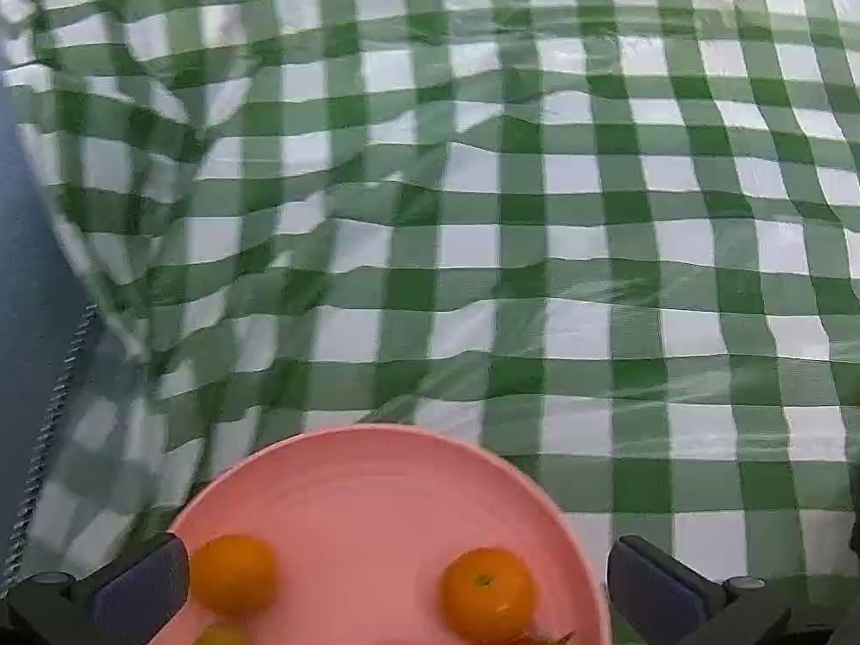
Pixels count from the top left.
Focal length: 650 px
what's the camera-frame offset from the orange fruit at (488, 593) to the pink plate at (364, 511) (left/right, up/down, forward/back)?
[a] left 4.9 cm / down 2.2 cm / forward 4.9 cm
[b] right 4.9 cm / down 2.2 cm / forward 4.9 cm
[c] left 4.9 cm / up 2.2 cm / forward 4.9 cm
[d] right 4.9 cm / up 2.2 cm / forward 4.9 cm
c
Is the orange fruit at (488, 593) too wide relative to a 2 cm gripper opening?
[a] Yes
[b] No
a
